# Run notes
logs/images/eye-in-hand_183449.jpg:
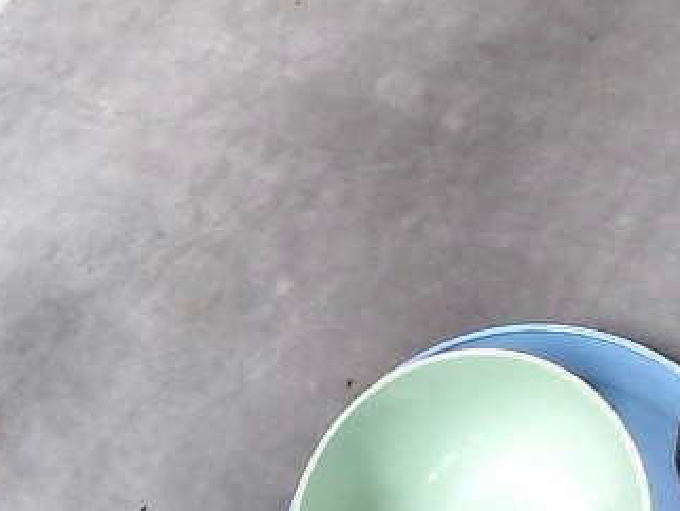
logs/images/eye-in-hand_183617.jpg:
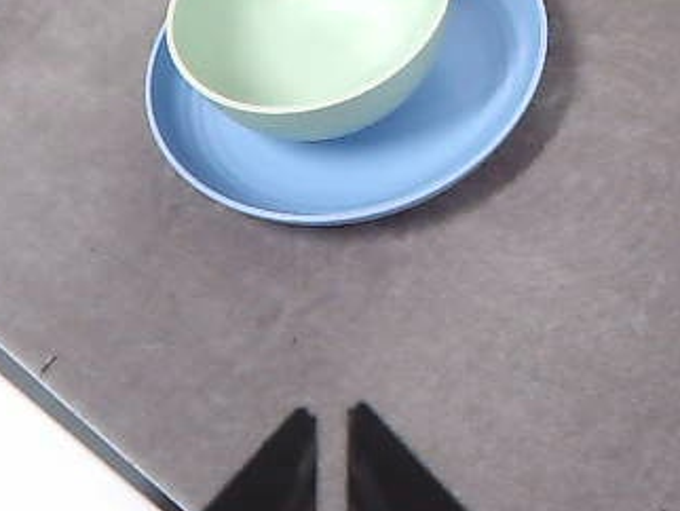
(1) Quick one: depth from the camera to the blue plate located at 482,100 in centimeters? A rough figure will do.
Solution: 45 centimeters
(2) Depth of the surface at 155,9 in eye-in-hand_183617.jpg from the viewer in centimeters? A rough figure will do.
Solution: 53 centimeters
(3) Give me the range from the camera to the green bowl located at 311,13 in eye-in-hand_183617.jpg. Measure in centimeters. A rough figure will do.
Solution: 49 centimeters
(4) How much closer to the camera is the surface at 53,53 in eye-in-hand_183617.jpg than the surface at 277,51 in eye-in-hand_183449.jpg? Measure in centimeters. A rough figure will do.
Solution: 12 centimeters
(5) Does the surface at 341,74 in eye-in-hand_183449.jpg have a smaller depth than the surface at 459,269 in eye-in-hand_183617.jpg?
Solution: no
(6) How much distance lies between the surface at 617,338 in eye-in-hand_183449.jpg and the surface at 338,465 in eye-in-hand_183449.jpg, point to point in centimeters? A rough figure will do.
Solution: 13 centimeters
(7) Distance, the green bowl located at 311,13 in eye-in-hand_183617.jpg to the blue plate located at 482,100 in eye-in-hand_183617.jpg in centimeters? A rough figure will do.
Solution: 10 centimeters
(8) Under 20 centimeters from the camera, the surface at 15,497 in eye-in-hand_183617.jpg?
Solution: no
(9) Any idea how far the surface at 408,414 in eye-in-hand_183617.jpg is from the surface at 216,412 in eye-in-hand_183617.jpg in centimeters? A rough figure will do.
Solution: 8 centimeters
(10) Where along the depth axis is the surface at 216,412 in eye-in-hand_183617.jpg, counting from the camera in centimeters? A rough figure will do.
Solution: 41 centimeters
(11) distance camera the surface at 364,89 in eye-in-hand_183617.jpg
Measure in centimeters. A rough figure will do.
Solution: 40 centimeters
